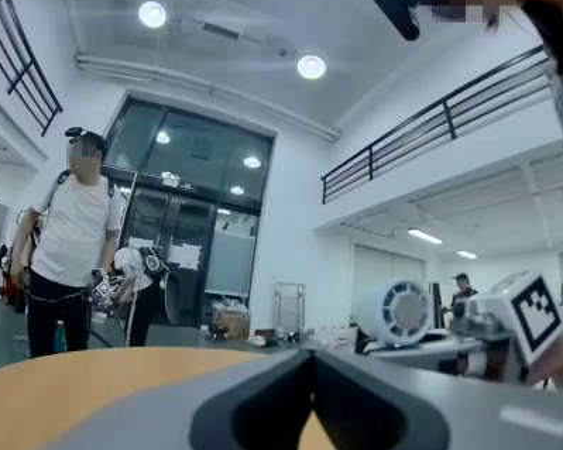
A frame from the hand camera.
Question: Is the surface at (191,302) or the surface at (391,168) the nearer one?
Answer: The surface at (391,168) sits closer.

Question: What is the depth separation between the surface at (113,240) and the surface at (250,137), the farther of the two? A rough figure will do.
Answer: The surface at (250,137) is farther by 293 centimetres.

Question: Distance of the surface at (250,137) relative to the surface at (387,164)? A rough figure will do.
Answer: Roughly 258 centimetres in a straight line.

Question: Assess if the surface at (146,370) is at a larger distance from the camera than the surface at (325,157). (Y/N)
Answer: N

